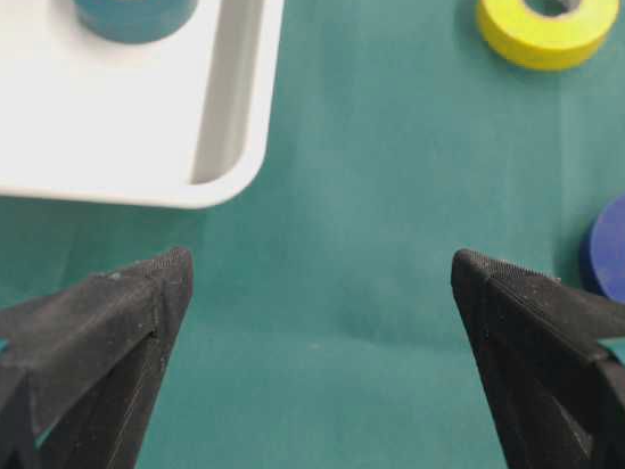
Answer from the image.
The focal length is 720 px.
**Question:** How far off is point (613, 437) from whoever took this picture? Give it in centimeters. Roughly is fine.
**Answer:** Approx. 9 centimeters.

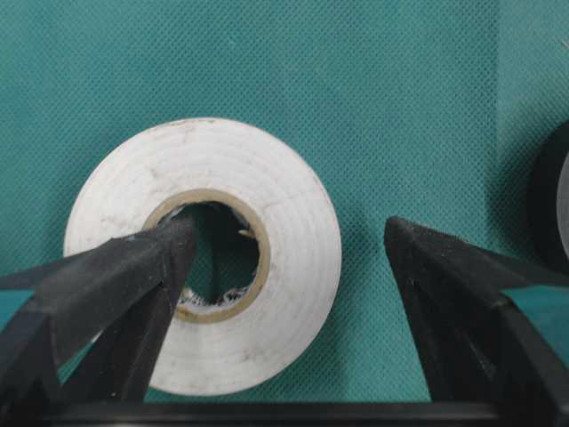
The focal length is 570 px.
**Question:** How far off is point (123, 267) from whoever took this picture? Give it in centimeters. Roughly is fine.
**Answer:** Approx. 11 centimeters.

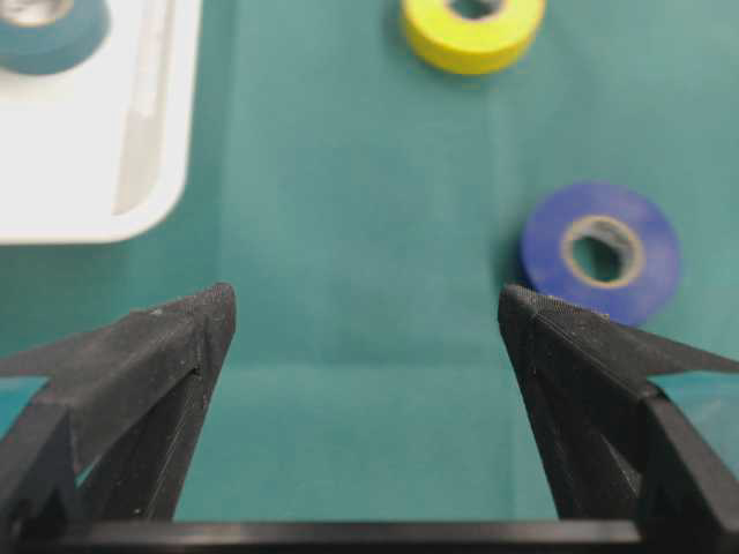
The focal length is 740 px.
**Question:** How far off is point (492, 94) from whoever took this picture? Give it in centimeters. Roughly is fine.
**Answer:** Approx. 39 centimeters.

